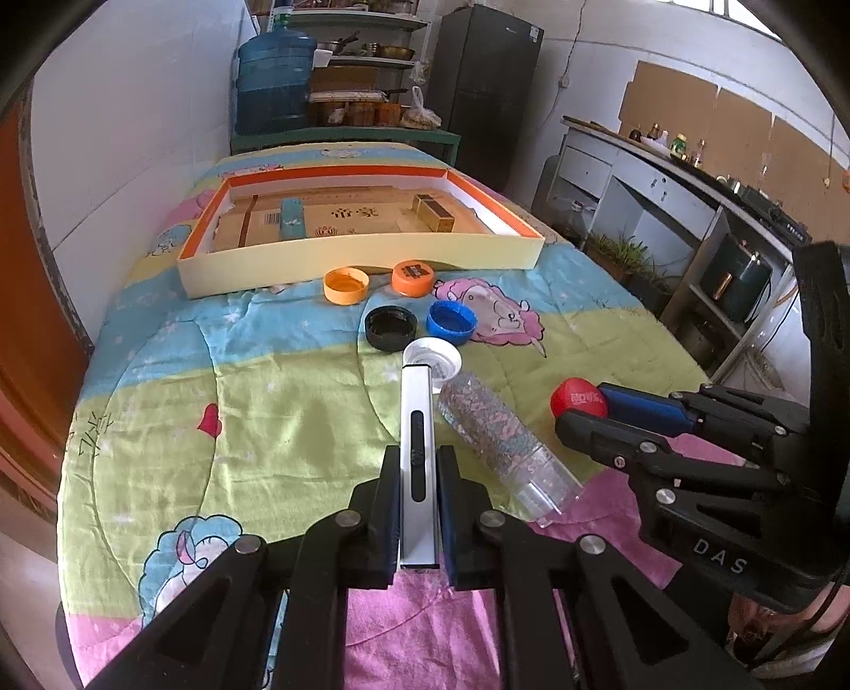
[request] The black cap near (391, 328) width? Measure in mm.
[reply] Looks like 30 mm.
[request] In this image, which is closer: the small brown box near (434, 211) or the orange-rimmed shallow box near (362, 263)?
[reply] The orange-rimmed shallow box.
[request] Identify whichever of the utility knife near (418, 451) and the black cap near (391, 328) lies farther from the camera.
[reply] That would be the black cap.
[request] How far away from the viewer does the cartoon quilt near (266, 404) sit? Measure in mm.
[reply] Maybe 148 mm.
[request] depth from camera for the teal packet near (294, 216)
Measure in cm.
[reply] Close to 25.7 cm.
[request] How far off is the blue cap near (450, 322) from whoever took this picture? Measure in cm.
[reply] Around 20.5 cm.
